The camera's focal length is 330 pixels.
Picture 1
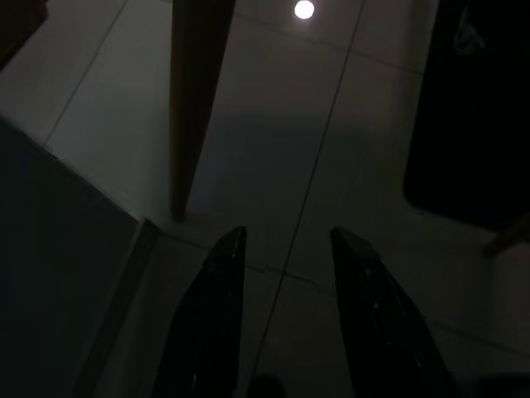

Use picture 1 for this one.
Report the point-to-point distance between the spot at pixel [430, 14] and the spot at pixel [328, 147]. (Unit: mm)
497 mm
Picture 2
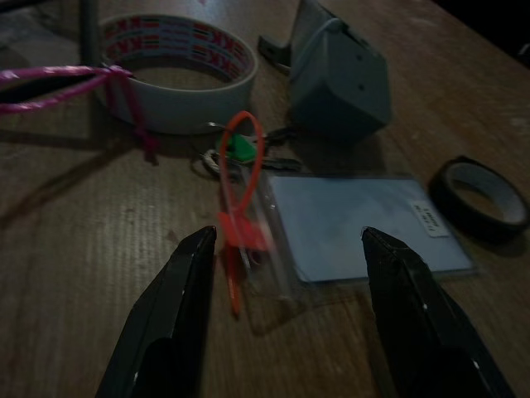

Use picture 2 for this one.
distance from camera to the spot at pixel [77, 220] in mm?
122 mm
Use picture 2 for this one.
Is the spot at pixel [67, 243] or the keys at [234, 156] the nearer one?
the spot at pixel [67, 243]
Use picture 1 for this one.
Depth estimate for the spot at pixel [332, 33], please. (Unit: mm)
857 mm
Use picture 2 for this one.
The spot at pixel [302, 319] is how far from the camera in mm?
114 mm
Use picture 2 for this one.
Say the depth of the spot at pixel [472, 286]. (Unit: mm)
148 mm
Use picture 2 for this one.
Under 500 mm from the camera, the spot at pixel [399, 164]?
yes
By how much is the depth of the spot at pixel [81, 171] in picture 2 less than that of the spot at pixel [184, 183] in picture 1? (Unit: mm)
405 mm
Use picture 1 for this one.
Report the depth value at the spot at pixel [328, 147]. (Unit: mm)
778 mm
